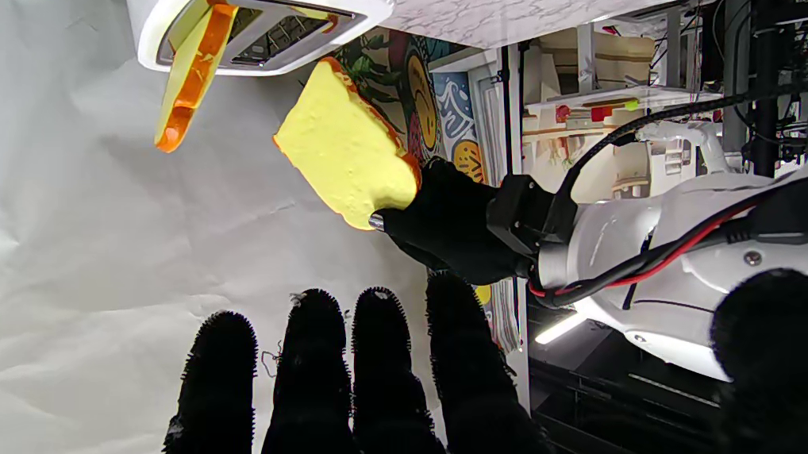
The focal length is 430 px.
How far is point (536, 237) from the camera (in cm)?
27.8
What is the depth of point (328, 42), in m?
0.335
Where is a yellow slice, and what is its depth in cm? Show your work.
Pixel: (336, 140)
Edges: (300, 95), (392, 207)
Apparent size = √((392 − 300)² + (207 − 95)²) = 145 px
Real size ≈ 12.0 cm
Depth = focal length × real size / apparent size = 430 × 12.0 / 145 = 35.6 cm
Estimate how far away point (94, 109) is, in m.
0.794
